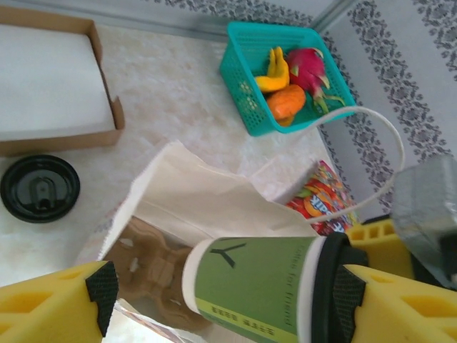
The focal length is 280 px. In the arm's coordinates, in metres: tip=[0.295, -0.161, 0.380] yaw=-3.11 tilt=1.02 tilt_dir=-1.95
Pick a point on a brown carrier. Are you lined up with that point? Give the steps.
Brown carrier: at (150, 265)
Where the gripper would land if it went straight down: (76, 296)
Offset right in the image ≈ 0.084 m
Offset up in the image ≈ 0.043 m
Image right, in the arm's axes = (cos(yaw), sin(yaw)) = (cos(-3.11), sin(-3.11)) = (-1.000, -0.032)
Image up, in the arm's axes = (-sin(yaw), cos(yaw)) = (0.032, -1.000)
Move = offset right × image right + offset up × image up = 0.084 × (-1.000, -0.032) + 0.043 × (0.032, -1.000) = (-0.083, -0.046) m
Goal = tip + move = (0.295, -0.161) + (-0.083, -0.046) = (0.212, -0.207) m
Distance to move = √((-0.083)² + (-0.046)²) = 0.095 m
Lined up (within 0.02 m)? 0.095 ≥ 0.02, so no
